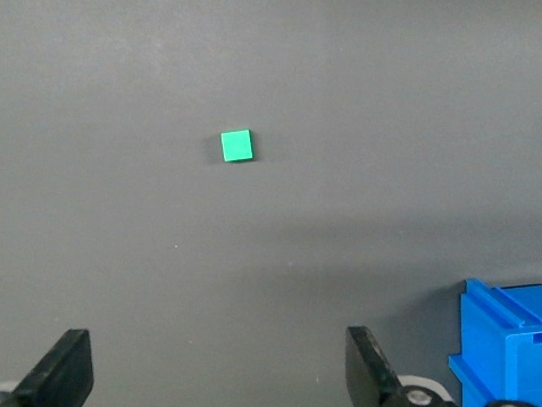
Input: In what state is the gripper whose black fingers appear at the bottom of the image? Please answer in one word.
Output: Open
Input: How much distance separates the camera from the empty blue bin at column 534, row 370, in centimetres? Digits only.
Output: 66.5
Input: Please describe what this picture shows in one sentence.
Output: The picture shows a small green cube on a plain grey surface, with part of a blue plastic bin at the lower right and two black gripper fingers along the bottom edge.
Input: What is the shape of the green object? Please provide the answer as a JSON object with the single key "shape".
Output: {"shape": "cube"}
